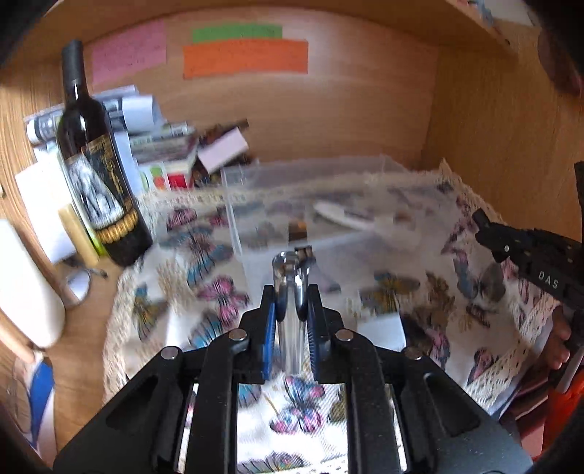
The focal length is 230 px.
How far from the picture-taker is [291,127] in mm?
371

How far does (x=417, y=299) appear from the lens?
205mm

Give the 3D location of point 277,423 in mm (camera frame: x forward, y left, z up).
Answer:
(119, 11, -136)

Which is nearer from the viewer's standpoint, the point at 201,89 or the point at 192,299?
the point at 192,299

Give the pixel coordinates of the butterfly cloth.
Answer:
[204, 292]

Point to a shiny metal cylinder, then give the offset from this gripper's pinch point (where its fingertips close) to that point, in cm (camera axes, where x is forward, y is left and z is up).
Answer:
(290, 314), offset (-2.5, 0.1, -0.4)

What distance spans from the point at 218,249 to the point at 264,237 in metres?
0.06

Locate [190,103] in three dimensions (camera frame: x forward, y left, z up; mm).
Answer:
(293, 168, 219)

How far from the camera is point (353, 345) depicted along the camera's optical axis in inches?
2.68

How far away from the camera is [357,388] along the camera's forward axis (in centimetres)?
4.8

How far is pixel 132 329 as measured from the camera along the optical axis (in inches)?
6.43

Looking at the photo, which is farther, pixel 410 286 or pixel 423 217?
pixel 423 217

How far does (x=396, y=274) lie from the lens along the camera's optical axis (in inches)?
9.15

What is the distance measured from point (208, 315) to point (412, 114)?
1.764 ft

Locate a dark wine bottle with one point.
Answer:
(93, 164)

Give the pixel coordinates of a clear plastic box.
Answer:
(310, 204)

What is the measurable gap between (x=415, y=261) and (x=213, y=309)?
0.24 metres

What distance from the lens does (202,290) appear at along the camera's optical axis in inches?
8.16

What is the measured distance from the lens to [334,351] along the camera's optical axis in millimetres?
70

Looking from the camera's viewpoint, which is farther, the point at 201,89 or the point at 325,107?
the point at 325,107

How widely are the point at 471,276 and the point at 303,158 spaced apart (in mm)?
356
